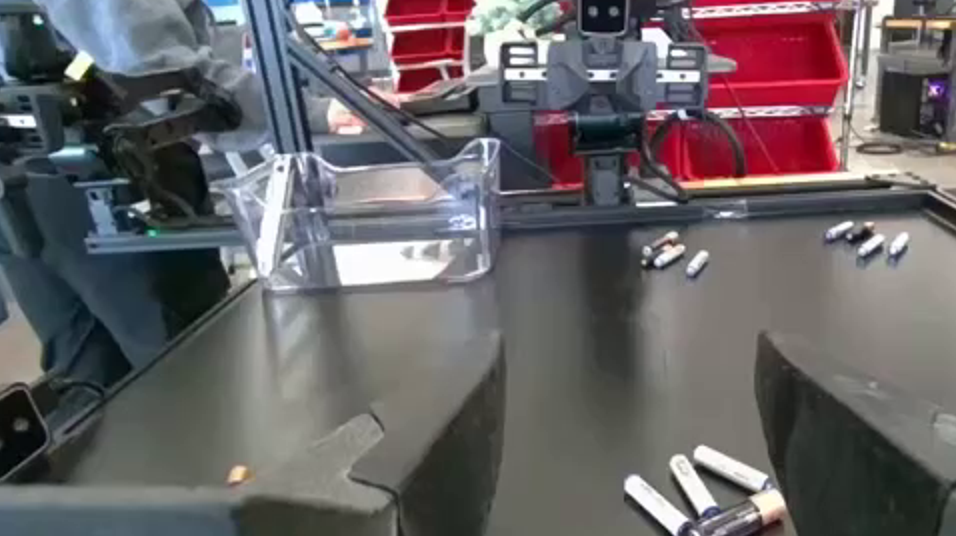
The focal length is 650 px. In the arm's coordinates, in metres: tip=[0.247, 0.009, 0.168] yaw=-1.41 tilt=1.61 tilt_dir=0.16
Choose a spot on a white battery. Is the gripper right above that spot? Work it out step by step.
White battery: pixel (731, 469)
Going straight down, the gripper lands: below the image
Offset right in the image: about 0.062 m
Offset up in the image: about 0.189 m
Image right, in the arm's axes = (cos(yaw), sin(yaw)) = (cos(-1.41), sin(-1.41)) = (0.160, -0.987)
Image up, in the arm's axes = (-sin(yaw), cos(yaw)) = (0.987, 0.160)
Move = offset right * image right + offset up * image up = 0.062 * (0.160, -0.987) + 0.189 * (0.987, 0.160) = (0.196, -0.031) m
Target = tip + move = (0.247, 0.009) + (0.196, -0.031) = (0.443, -0.022) m
Distance to move = sqrt(0.196^2 + (-0.031)^2) = 0.198 m
Lined up (within 0.02 m)? 0.198 >= 0.02, so no
